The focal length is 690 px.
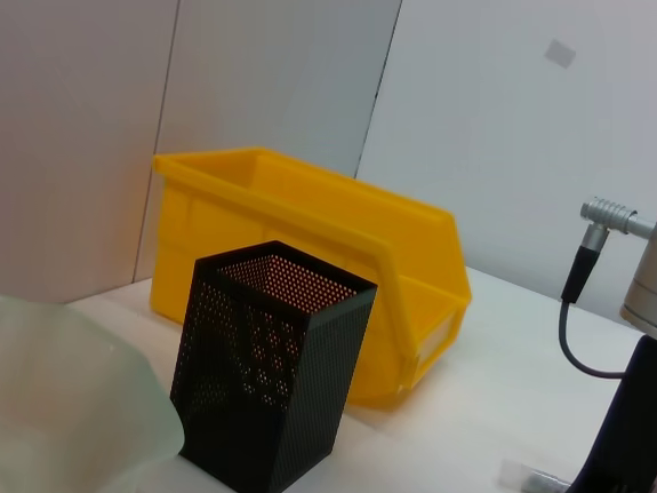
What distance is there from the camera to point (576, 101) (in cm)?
79.3

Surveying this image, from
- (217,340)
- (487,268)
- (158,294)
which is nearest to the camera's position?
(217,340)

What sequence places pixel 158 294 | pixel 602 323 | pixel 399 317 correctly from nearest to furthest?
pixel 399 317
pixel 158 294
pixel 602 323

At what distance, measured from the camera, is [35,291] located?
1.582ft

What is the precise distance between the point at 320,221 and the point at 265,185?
0.173 metres

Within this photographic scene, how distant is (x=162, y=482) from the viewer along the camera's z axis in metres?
0.356

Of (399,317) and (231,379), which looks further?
(399,317)

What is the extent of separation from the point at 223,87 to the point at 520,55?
389 mm

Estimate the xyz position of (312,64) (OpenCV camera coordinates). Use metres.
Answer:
(-0.016, -0.184, 0.706)

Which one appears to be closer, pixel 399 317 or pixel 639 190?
pixel 399 317

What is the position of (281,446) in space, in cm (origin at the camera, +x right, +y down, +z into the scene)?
(-2.3, 9.9, 34.6)

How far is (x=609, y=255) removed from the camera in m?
0.815

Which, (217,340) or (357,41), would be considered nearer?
(217,340)

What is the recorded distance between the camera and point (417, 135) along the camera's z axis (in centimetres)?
87.4

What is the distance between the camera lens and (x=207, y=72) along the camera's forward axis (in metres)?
0.559

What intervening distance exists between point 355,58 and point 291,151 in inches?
5.68

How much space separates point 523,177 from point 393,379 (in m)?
0.465

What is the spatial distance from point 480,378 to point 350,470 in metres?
0.196

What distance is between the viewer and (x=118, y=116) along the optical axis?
48.9 centimetres

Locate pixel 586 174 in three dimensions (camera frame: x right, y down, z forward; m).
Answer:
(0.297, -0.083, 0.805)

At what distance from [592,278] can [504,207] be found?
132mm

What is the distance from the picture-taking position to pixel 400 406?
48.6 centimetres

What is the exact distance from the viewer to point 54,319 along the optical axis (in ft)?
1.221
